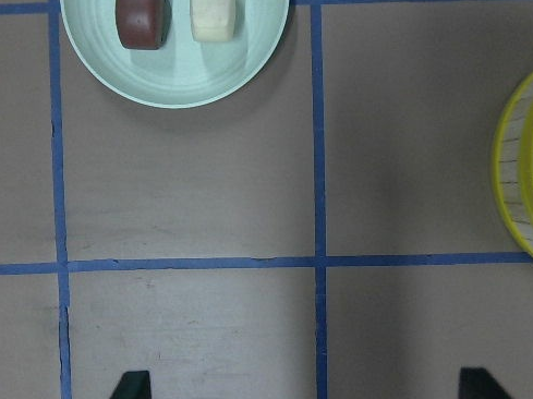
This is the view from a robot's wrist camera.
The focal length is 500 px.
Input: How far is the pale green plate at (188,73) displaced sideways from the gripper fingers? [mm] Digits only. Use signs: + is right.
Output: -81
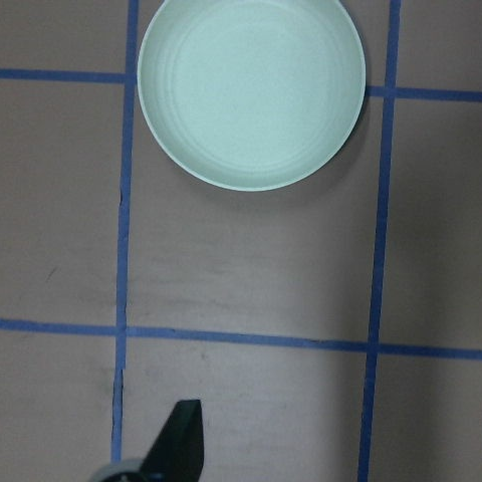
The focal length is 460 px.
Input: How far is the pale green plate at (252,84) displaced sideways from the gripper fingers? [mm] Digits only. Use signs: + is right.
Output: -61
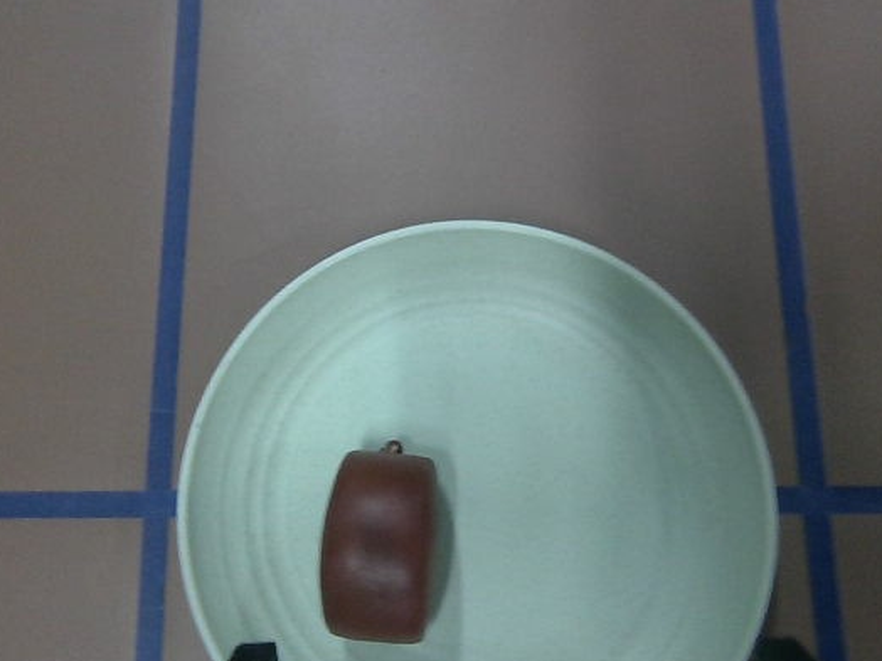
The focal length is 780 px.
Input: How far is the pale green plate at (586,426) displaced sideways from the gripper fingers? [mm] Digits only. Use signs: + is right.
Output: 38
